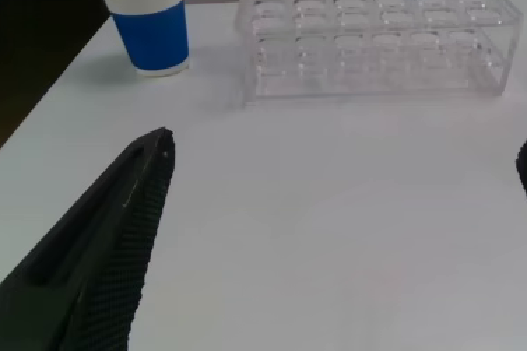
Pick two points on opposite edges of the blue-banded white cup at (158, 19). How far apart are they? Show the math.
True span ≈ 6.4 cm
Endpoints: (115, 23), (185, 18)
Span in pixels = √((185 - 115)² + (23 - 18)²) = 70 px
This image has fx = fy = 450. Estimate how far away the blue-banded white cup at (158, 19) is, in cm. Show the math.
Distance from the camera = focal length × true span / span in pixels = 450 × 6.4 / 70 = 41.1 cm
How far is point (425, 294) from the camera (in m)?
0.26
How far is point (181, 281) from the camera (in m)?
0.27
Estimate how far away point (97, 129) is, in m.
0.40
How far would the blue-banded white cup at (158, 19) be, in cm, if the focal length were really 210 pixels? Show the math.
Distance from the camera = focal length × true span / span in pixels = 210 × 6.4 / 70 = 19.2 cm
